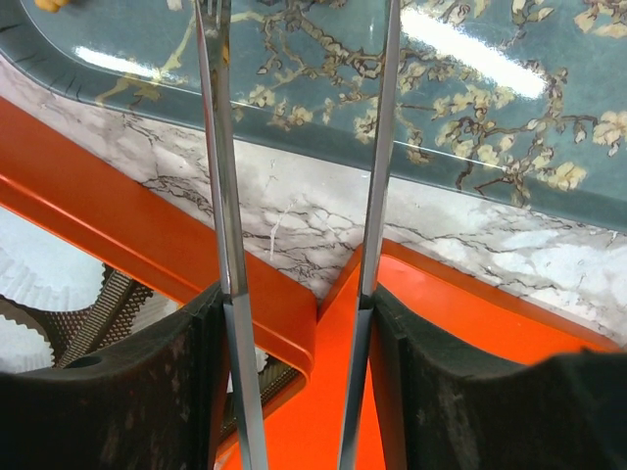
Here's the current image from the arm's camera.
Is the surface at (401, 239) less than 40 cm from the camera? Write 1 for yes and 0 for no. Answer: 1
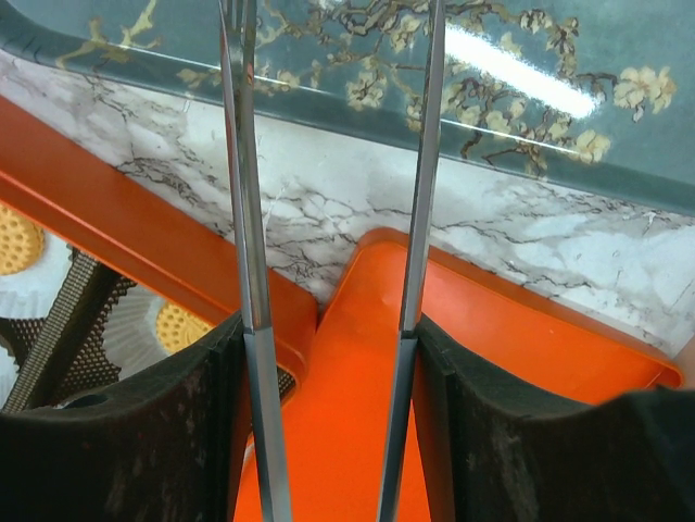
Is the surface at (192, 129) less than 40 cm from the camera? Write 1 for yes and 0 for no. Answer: 1
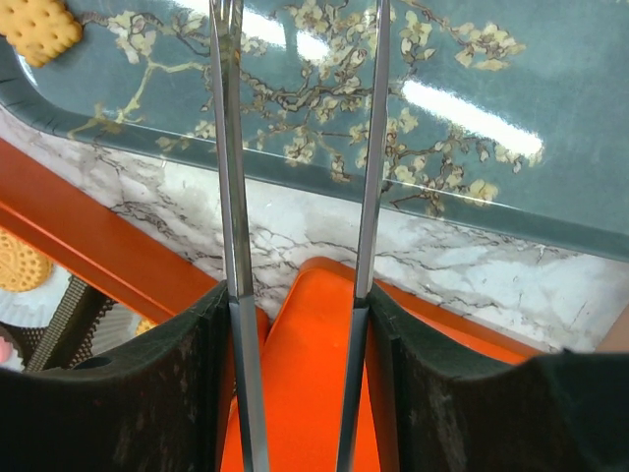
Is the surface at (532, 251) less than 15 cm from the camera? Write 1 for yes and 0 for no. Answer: 0
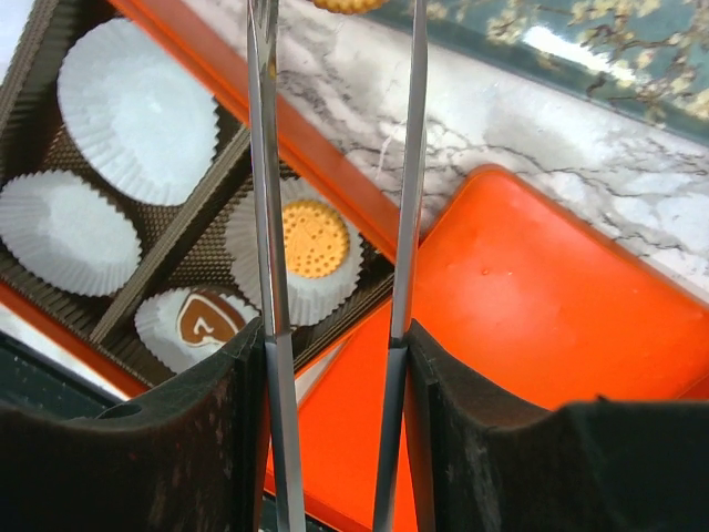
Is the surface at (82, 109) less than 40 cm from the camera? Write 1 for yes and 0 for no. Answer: 1
